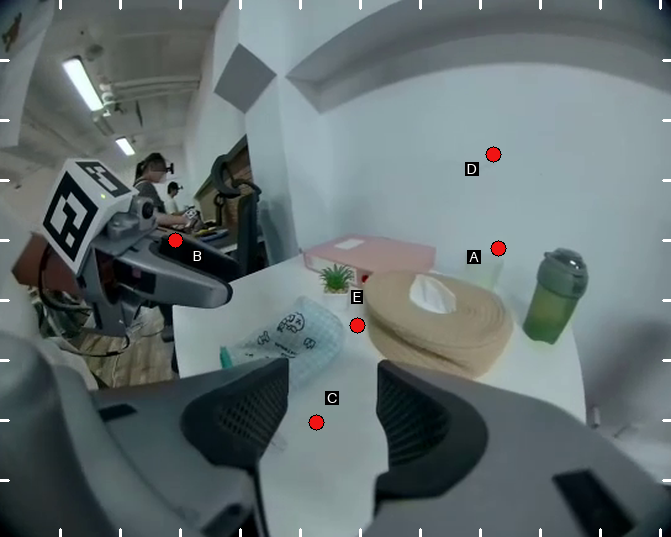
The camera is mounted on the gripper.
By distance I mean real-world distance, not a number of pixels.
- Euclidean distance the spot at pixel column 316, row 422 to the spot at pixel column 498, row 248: 21.5 inches
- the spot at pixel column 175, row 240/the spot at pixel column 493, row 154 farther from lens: The spot at pixel column 493, row 154
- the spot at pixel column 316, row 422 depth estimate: 6.9 inches
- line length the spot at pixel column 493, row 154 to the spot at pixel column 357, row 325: 20.1 inches
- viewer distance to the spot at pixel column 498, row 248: 15.4 inches
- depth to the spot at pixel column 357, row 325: 12.8 inches
